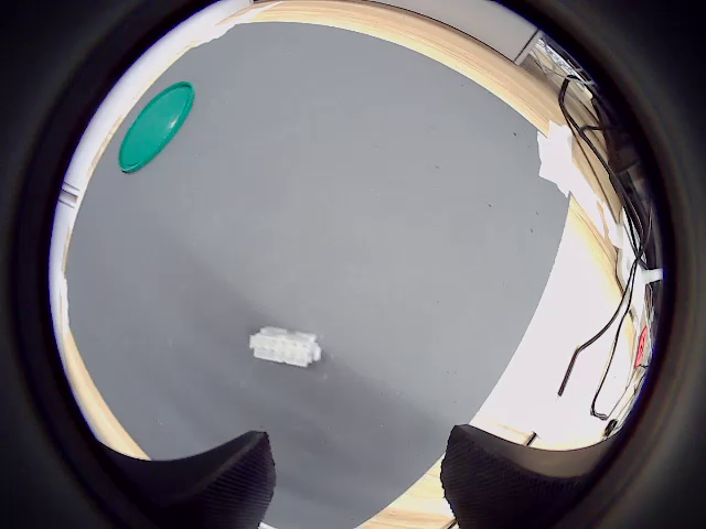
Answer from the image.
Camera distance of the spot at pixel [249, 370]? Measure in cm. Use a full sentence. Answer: Looking through the camera, the spot at pixel [249, 370] is about 13.9 centimeters away.
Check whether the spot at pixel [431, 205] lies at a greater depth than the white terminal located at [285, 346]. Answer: yep
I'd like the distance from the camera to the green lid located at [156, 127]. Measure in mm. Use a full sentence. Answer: In this image, the depth of the green lid located at [156, 127] is roughly 146 millimeters.
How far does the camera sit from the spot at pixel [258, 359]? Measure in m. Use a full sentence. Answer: In this image, the depth of the spot at pixel [258, 359] is roughly 0.140 meters.
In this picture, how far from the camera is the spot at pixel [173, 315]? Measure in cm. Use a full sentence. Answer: In this image, the depth of the spot at pixel [173, 315] is roughly 14.0 centimeters.
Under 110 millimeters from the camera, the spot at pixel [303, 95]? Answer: nope
